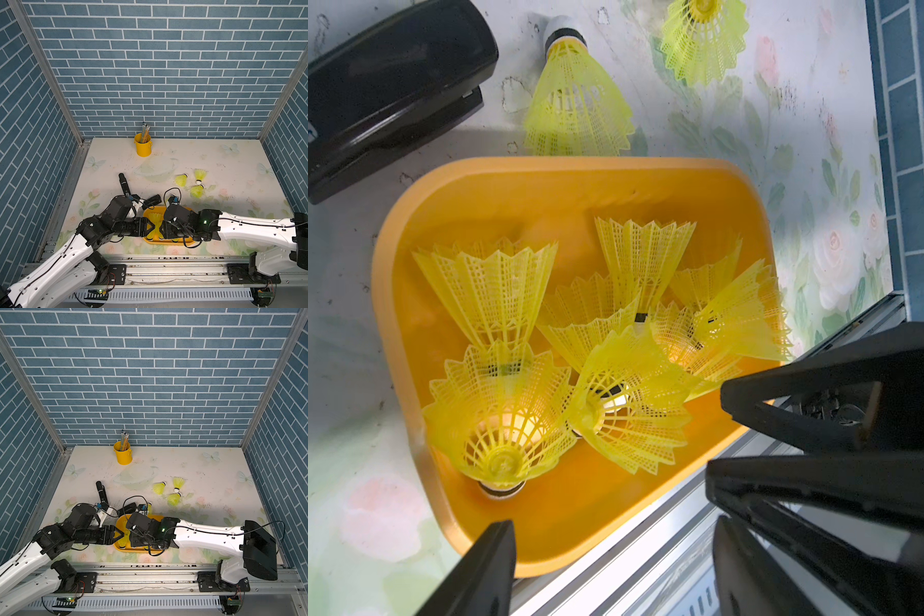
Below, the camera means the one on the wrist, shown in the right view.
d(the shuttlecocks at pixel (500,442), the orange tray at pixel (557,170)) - 11.6 cm
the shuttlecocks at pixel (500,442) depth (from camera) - 15.2 cm
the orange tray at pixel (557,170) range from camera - 15.5 cm
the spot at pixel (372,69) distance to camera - 14.1 cm
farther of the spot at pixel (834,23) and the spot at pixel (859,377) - the spot at pixel (834,23)
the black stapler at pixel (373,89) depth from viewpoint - 14.1 cm
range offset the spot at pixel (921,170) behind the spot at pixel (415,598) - 40.0 cm
